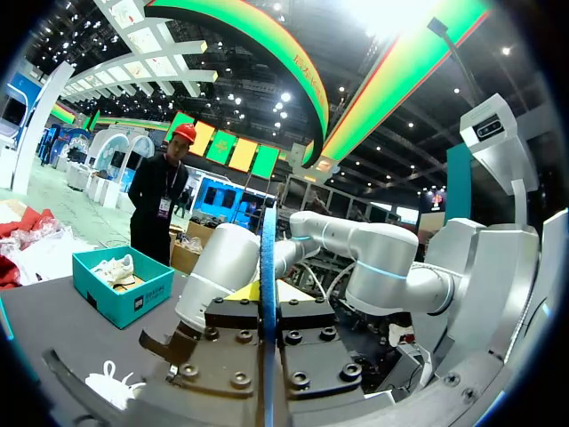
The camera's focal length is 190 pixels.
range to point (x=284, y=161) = 730 centimeters
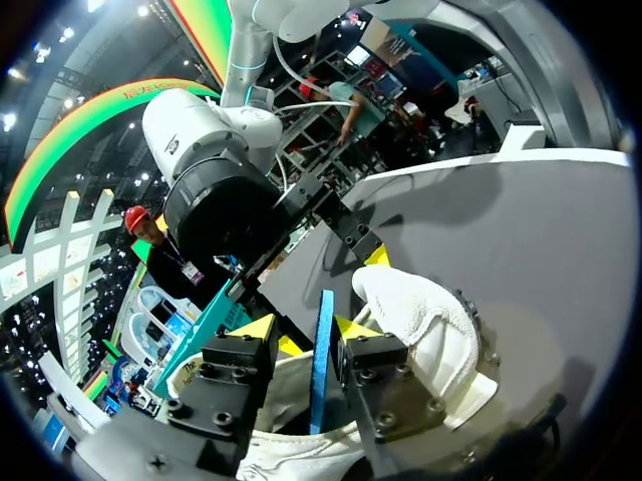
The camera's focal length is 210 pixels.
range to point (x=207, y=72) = 370 centimeters
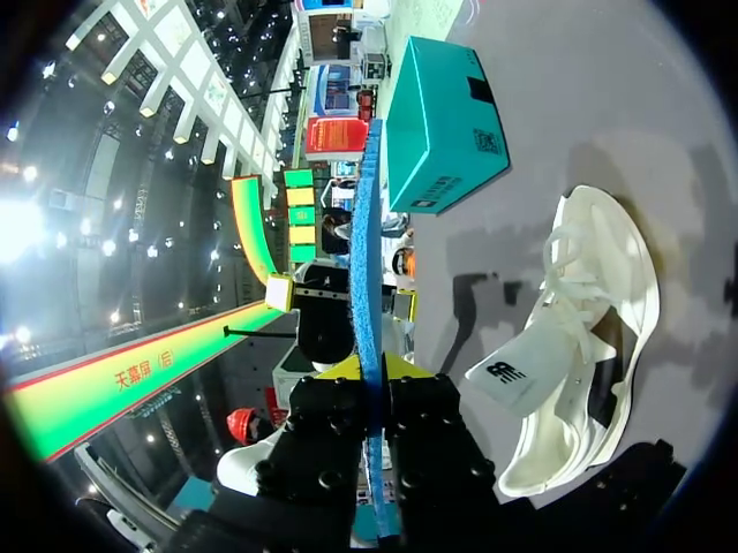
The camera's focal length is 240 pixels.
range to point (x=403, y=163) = 68 centimeters
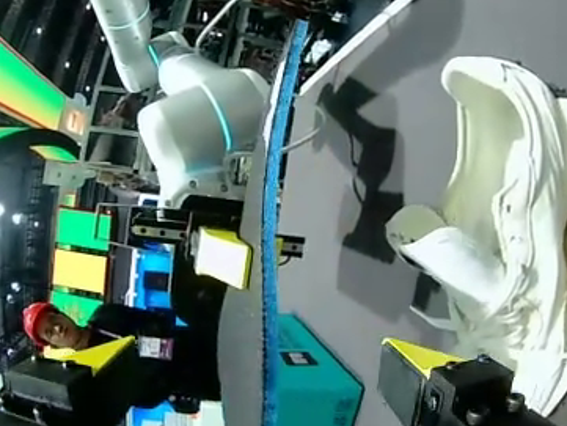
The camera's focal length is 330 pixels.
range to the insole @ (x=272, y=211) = 14 centimeters
